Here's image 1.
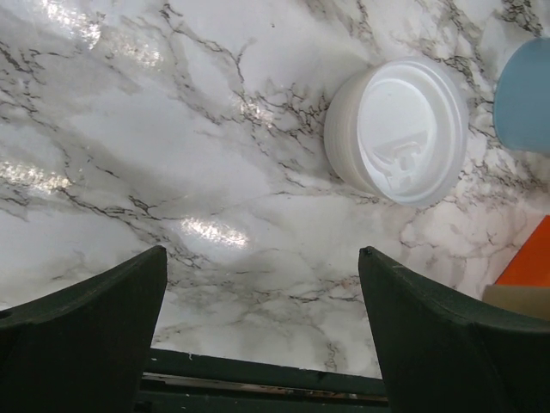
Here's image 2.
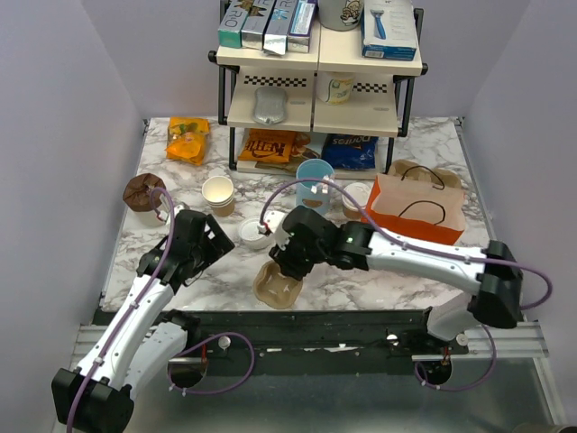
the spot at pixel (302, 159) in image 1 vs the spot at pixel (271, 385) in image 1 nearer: the spot at pixel (302, 159) in image 1
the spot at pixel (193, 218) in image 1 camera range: 23.3 centimeters
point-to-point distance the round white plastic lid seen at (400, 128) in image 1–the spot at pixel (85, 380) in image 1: 21.4 centimeters
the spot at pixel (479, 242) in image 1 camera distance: 37.0 centimeters
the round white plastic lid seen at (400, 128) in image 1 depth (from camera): 22.3 centimeters
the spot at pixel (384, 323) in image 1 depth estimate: 11.5 centimeters
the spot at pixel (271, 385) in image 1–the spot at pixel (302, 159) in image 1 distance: 21.3 centimeters
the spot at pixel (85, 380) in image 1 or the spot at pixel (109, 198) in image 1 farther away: the spot at pixel (109, 198) in image 1
